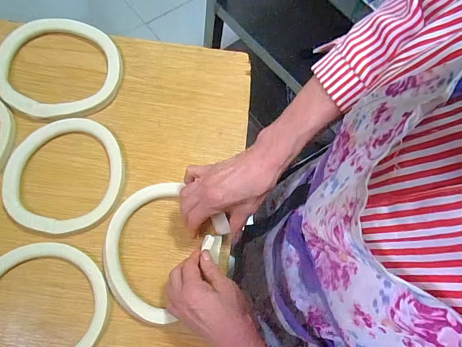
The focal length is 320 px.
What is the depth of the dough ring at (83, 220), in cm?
46.8
